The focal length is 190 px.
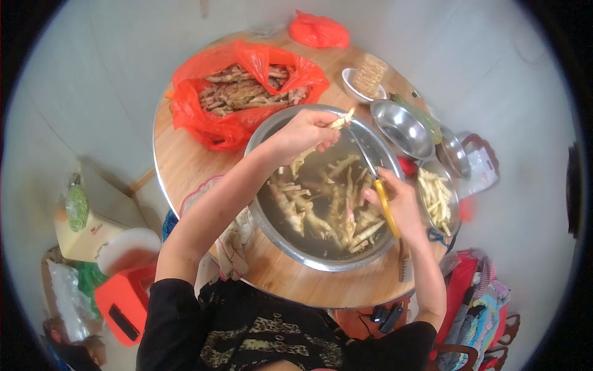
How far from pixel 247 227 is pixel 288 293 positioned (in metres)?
0.17

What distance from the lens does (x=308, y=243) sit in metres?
0.34

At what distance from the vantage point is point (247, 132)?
404 millimetres

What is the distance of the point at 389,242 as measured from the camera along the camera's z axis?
0.34 meters

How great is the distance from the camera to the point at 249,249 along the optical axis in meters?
0.38

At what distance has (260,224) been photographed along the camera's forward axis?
1.008 ft

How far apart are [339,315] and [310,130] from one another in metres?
0.74

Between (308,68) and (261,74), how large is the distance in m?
0.12

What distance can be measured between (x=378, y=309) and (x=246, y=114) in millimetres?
915

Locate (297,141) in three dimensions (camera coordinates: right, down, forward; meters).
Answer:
(0.011, -0.069, 0.271)

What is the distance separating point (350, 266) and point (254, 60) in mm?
485

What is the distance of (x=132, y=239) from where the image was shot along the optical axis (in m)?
0.54

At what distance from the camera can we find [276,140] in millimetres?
272

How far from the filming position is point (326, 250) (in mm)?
341

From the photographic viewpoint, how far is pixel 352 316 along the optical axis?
2.124 feet

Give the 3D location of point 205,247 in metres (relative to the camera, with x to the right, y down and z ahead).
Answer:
(-0.133, 0.090, 0.267)

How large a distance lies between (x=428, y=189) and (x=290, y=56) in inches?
21.81

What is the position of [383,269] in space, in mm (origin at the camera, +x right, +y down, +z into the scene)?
(249, 213, 430)
